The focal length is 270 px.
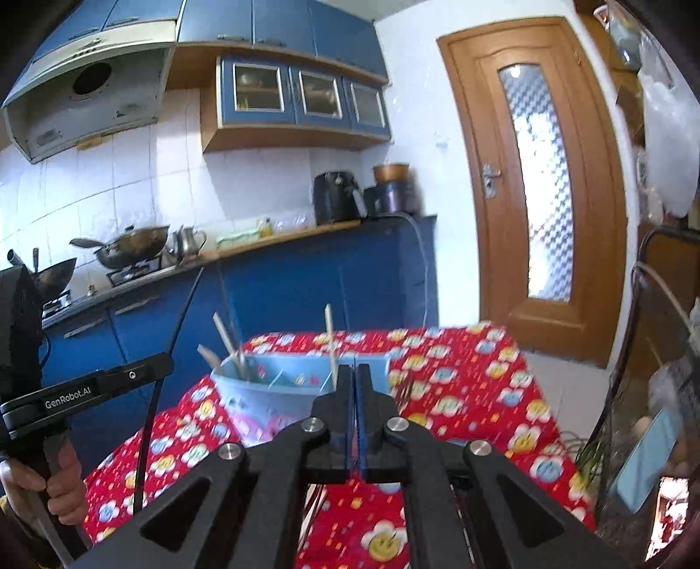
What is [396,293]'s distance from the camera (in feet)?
4.48

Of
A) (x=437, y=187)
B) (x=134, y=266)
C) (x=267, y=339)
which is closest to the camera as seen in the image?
(x=267, y=339)

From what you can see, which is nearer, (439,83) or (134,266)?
(134,266)

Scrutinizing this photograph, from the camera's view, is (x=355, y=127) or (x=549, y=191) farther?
(x=355, y=127)

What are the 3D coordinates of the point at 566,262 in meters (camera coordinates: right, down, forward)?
(1.090, -0.209, 1.025)

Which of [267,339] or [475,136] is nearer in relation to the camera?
[267,339]

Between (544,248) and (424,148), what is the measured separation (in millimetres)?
894

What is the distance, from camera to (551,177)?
0.94 metres

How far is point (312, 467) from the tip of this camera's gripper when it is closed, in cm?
6.7

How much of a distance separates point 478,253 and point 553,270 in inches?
17.63

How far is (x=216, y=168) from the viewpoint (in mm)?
1099

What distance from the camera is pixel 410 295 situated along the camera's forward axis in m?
1.45

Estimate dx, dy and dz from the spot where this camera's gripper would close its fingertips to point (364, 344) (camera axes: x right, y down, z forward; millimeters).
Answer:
(25, 41, 386)

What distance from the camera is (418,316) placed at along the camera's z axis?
1.54 meters

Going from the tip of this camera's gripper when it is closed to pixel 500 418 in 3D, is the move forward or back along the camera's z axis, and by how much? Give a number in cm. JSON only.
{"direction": "forward", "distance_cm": 13.5}

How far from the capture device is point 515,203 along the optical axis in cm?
112.8

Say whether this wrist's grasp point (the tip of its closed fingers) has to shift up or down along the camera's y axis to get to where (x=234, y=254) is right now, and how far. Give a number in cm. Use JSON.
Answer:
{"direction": "up", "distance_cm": 19.2}

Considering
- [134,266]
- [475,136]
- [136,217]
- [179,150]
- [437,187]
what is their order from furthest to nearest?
[437,187], [475,136], [179,150], [136,217], [134,266]

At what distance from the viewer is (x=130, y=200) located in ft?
2.74

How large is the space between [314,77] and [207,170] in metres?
0.74

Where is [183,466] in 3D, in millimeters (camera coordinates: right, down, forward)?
(-213, 206, 244)

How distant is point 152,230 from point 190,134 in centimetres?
65.8

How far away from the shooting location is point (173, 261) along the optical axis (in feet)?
3.35

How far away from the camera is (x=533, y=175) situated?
1003 mm

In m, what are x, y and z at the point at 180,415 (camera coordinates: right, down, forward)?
(-0.286, 0.186, 0.357)

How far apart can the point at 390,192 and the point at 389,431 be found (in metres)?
1.48

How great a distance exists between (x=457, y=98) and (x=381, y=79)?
51.2 cm
